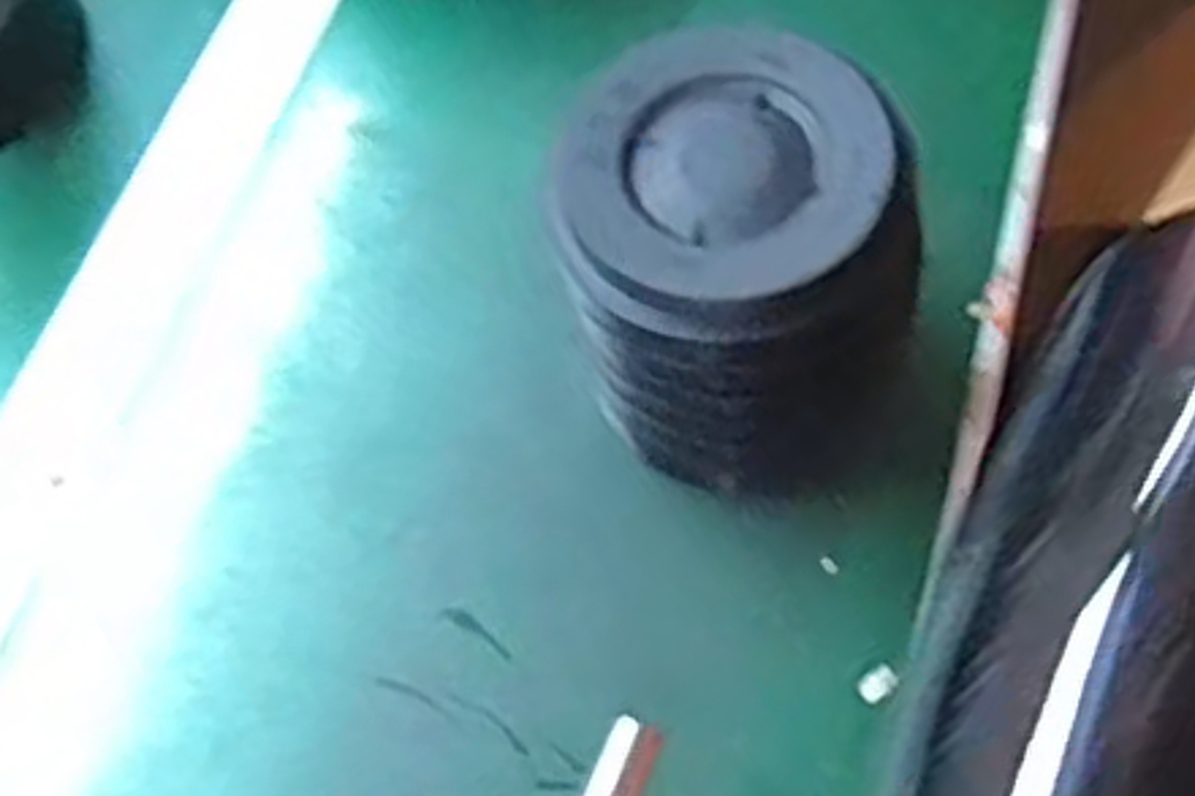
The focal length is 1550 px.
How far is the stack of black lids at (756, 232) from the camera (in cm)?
56.1
